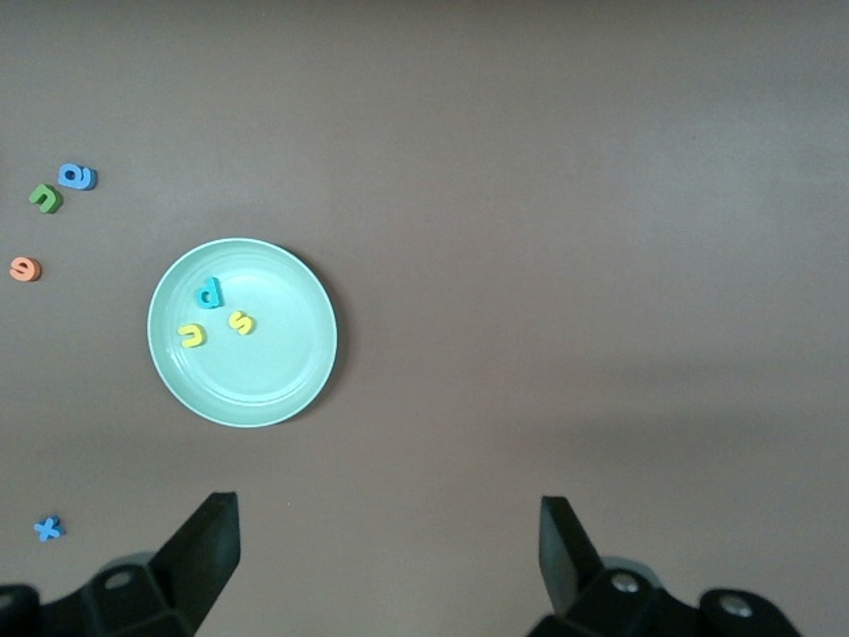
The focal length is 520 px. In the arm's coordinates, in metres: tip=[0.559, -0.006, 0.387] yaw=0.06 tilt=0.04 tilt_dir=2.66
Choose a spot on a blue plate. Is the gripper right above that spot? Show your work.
Blue plate: at (255, 378)
Going straight down, the gripper lands at: (425, 340)
Gap right in the image ≈ -0.184 m
Gap up in the image ≈ -0.039 m
Image right, in the arm's axes = (cos(yaw), sin(yaw)) = (cos(0.06), sin(0.06)) = (0.998, 0.060)
Image up, in the arm's axes = (-sin(yaw), cos(yaw)) = (-0.060, 0.998)
Move = gap right × image right + gap up × image up = -0.184 × (0.998, 0.060) + (-0.039) × (-0.060, 0.998) = (-0.181, -0.050) m
Goal = tip + move = (0.559, -0.006) + (-0.181, -0.050) = (0.378, -0.056) m
Distance to move = √((-0.181)² + (-0.050)²) = 0.188 m
Lined up (within 0.02 m)? 0.188 ≥ 0.02, so no
